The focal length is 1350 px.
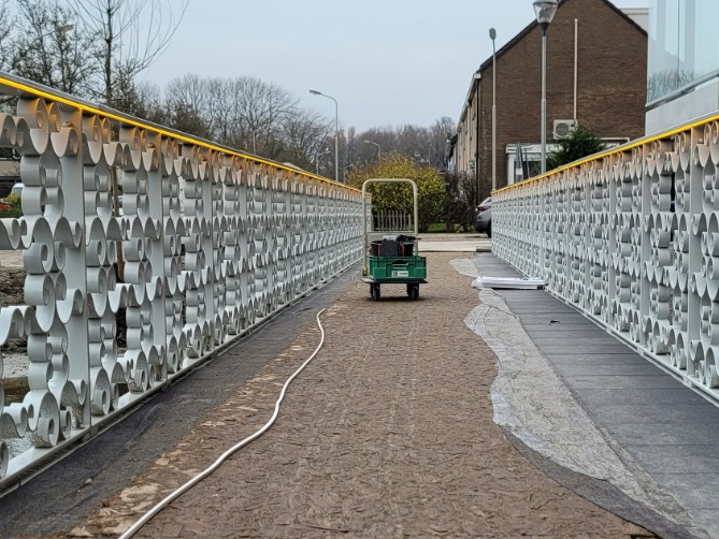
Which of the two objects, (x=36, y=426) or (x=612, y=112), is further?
(x=612, y=112)

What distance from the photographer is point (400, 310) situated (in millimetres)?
18378

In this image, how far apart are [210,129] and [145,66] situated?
27346mm

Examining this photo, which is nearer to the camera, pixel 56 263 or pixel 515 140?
pixel 56 263

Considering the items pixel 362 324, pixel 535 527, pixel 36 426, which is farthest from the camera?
pixel 362 324

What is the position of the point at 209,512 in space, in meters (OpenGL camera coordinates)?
(-0.67, -1.08, -5.96)

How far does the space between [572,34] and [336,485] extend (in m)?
63.1

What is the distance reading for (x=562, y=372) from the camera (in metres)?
11.0

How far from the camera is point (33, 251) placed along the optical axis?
7.17 m

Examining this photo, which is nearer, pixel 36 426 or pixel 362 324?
pixel 36 426

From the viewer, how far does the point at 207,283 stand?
40.2ft

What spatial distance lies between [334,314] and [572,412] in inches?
365

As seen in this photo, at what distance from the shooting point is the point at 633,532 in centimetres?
550

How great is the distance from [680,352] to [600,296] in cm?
513

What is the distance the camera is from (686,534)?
18.2 ft

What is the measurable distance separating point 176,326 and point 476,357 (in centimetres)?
287

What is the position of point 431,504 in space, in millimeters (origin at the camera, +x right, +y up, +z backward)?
(327, -1065, -6069)

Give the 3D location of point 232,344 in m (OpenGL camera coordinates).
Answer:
(-1.27, -0.76, -13.66)

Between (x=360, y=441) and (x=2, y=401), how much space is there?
6.84ft

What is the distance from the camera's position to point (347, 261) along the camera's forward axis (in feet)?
105

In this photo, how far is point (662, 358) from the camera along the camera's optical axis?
11.3 meters

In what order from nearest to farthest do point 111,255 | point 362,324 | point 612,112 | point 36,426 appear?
point 36,426 < point 111,255 < point 362,324 < point 612,112

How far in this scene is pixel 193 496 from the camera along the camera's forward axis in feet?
20.6
